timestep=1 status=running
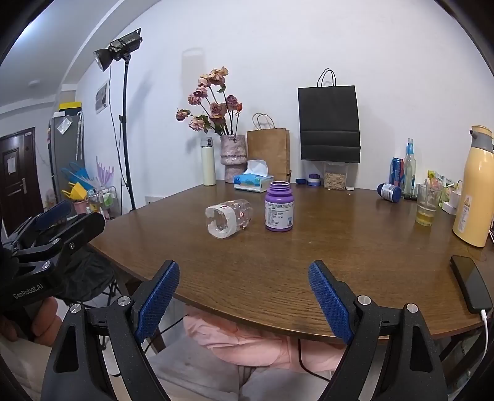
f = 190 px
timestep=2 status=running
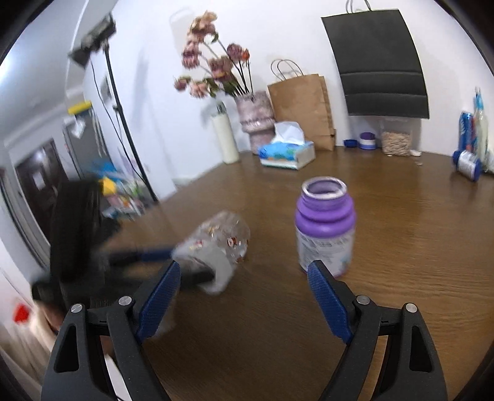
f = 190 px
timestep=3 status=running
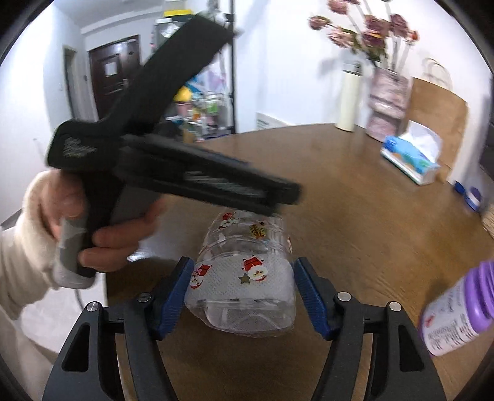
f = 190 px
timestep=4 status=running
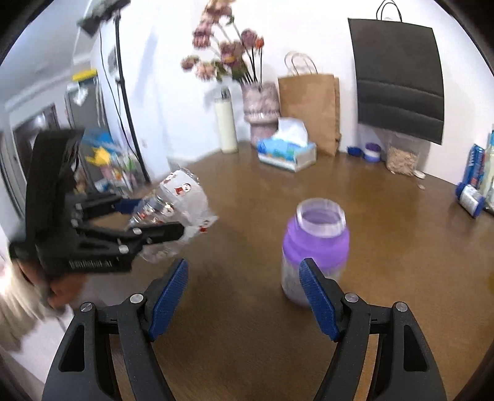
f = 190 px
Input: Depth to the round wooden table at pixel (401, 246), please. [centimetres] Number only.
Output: 20.8
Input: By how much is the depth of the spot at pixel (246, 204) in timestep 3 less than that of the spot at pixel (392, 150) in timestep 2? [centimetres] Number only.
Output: 31.7
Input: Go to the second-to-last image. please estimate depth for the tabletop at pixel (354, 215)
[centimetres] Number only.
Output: 21.1
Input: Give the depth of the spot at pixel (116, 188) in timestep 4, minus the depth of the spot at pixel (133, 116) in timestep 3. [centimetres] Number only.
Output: 171.5
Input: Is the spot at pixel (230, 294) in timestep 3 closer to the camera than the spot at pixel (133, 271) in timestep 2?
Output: Yes.
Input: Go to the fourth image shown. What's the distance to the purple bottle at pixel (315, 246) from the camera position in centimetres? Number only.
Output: 13.6
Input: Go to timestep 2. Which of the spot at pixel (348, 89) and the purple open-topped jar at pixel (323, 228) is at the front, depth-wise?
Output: purple open-topped jar at pixel (323, 228)
